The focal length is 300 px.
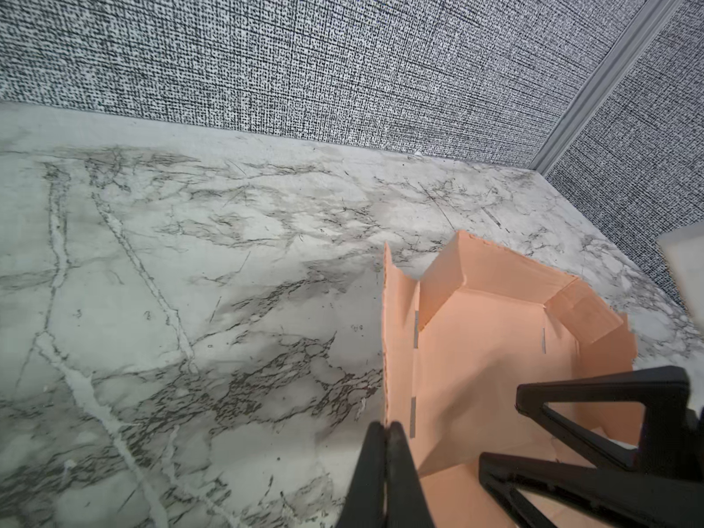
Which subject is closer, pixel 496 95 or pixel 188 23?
pixel 188 23

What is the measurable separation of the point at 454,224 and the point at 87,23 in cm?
42.7

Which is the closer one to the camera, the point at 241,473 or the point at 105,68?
the point at 241,473

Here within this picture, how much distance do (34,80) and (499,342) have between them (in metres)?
0.48

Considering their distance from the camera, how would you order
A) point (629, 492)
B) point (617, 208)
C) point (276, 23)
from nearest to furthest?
point (629, 492) → point (276, 23) → point (617, 208)

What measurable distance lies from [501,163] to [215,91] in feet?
1.87

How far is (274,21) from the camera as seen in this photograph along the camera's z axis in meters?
0.35

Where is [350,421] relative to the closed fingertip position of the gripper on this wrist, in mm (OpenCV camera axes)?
(-9, 45, 102)

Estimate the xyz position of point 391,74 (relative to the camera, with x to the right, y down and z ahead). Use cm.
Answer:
(6.1, -26.2, 43.8)

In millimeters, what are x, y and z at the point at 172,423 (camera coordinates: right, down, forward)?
(-98, 82, 172)

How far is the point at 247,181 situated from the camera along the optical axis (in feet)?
1.06

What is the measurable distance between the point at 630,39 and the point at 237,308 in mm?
796

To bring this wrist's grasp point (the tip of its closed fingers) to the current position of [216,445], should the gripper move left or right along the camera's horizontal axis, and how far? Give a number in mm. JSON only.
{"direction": "left", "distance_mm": 83}

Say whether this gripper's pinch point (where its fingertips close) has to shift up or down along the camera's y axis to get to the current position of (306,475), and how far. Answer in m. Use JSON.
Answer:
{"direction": "down", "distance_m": 0.060}

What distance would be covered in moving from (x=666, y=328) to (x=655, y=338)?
5.6 centimetres

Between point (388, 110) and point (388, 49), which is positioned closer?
point (388, 49)

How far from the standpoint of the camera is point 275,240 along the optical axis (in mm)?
280

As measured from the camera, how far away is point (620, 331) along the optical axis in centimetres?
19.8

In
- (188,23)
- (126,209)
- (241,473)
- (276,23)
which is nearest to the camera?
(241,473)

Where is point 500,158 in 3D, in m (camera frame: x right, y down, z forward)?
(0.335, -0.222, 0.636)

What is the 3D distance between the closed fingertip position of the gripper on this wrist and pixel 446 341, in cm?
10.3

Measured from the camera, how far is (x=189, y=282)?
0.755 ft

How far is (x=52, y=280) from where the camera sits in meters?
0.21

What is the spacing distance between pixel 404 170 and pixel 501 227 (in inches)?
6.56

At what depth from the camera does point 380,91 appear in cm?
45.0

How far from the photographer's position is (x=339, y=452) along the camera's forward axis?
0.18m

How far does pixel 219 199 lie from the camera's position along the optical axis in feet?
0.97
